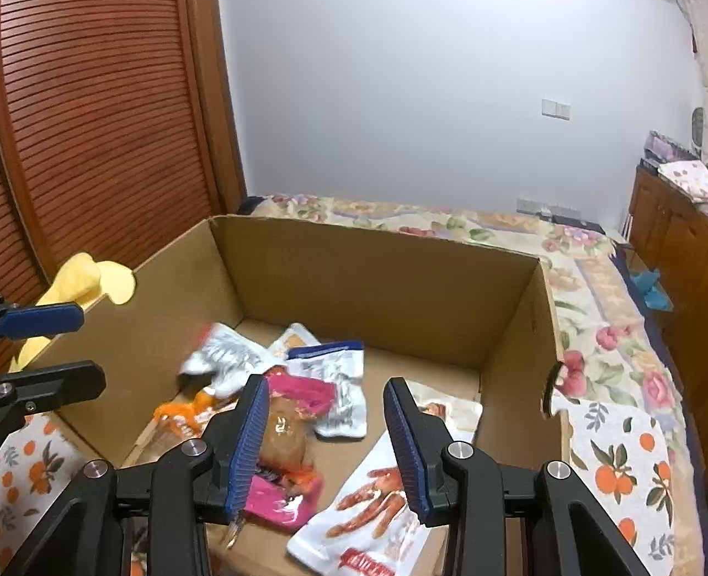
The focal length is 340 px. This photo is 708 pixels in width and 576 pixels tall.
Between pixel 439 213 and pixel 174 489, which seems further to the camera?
pixel 439 213

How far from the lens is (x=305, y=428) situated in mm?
234

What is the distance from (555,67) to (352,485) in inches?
79.92

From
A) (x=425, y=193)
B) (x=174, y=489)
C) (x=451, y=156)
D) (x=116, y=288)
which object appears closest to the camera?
(x=174, y=489)

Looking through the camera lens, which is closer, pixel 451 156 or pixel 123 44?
pixel 123 44

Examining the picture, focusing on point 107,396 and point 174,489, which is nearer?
point 174,489

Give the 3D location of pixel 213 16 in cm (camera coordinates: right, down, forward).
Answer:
(-79.2, -165.0, 142.3)

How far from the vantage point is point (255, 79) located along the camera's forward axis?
5.864 ft

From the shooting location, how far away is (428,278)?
26.9 centimetres

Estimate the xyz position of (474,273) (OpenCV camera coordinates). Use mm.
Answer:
(94, -11, 252)

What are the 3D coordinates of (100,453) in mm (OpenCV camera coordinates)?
(-203, 135, 194)

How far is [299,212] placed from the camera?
121.7 cm

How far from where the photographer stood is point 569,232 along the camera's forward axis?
3.633 ft

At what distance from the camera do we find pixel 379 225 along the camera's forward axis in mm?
1179

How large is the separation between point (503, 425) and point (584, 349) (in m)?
0.64

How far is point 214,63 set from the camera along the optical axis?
5.118ft

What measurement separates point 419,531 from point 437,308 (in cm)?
17.6

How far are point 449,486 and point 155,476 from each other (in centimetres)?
7.0

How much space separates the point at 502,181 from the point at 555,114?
0.53 meters

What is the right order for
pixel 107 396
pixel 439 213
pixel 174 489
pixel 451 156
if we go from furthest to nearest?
pixel 451 156 > pixel 439 213 > pixel 107 396 > pixel 174 489

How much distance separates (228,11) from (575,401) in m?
2.45

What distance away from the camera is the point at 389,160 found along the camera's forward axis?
191.8cm

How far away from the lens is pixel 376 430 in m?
0.25
